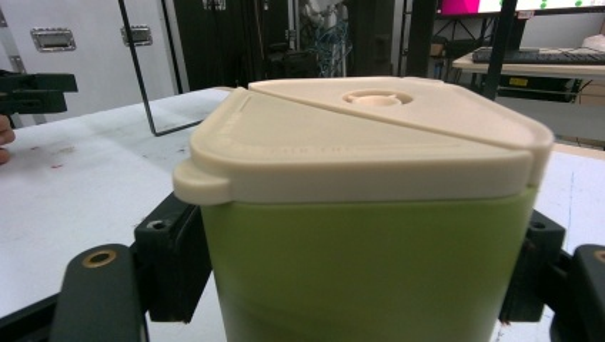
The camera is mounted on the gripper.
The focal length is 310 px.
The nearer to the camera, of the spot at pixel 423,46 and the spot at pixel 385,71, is the spot at pixel 423,46.
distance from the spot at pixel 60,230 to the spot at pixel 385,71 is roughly 2.49 m
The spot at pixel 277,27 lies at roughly 2.35 m from the camera.
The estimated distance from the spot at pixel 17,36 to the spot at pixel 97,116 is 1.38 m.
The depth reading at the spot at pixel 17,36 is 1.41 m.
